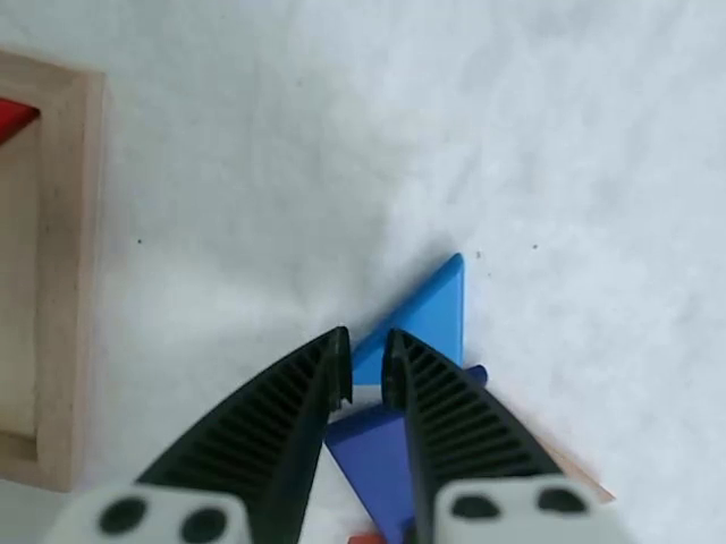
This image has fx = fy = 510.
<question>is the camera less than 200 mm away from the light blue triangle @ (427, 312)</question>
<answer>Yes.</answer>
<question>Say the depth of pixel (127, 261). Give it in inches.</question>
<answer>5.1 in.</answer>
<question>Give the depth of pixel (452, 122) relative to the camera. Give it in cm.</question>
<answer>11.5 cm.</answer>
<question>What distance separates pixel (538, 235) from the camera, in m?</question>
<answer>0.124 m.</answer>
